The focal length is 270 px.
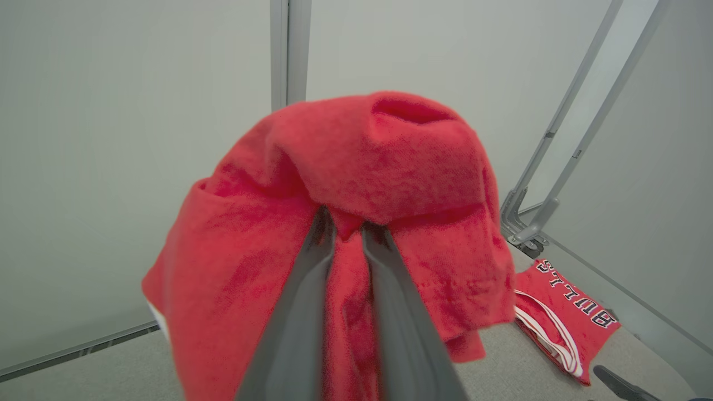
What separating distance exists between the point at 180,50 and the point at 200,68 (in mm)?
36

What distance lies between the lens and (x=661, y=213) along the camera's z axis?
0.888 m

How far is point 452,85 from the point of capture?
0.742 m

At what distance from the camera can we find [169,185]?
510 millimetres

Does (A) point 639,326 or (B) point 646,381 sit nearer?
(B) point 646,381

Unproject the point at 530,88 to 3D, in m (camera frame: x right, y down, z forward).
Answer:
(0.606, -0.362, 0.934)

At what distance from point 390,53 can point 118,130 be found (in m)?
0.532

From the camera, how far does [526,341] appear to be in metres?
0.428

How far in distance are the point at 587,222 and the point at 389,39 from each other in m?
1.142

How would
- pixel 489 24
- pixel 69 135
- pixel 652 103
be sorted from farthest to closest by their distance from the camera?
pixel 652 103 > pixel 489 24 > pixel 69 135

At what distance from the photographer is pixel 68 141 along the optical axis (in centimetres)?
39.9

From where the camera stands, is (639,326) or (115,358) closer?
(115,358)

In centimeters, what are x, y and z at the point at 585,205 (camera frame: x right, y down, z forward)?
(95.9, 5.5, 111.6)

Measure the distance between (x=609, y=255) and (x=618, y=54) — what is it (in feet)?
2.514

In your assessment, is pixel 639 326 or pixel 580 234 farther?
pixel 580 234

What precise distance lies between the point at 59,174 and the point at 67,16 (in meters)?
0.238

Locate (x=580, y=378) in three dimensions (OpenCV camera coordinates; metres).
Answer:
(0.321, 0.267, 0.371)

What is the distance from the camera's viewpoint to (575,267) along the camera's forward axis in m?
1.179

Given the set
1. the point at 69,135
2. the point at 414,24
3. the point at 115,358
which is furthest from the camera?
the point at 414,24

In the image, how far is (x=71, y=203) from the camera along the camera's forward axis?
0.440 meters

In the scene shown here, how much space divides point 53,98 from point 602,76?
152.5cm

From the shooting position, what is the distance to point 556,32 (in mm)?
848

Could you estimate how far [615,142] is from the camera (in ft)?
3.233
